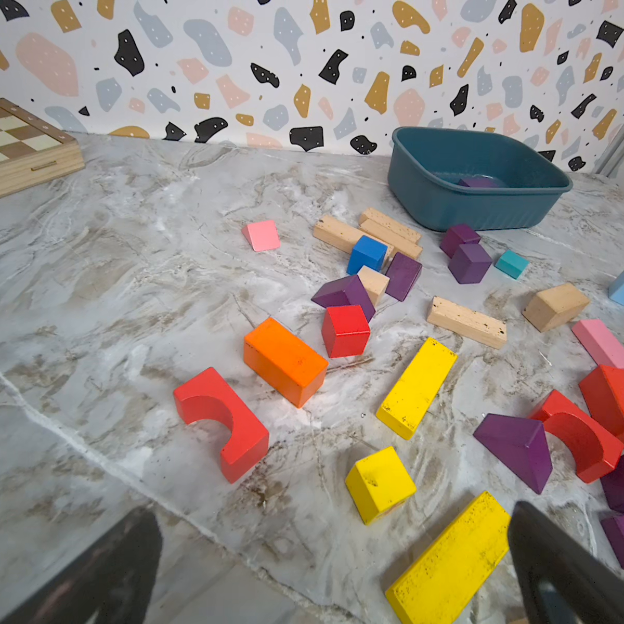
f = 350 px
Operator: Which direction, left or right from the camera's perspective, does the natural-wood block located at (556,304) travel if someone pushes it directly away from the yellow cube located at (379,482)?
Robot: right
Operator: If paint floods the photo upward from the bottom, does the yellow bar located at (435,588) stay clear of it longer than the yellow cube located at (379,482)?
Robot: no
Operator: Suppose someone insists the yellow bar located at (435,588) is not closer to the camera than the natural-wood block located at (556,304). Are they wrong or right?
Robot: wrong
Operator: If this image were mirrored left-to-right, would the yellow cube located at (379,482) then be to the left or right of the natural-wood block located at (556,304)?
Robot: right
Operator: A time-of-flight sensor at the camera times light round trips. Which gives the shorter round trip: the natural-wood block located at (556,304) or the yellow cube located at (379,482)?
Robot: the yellow cube
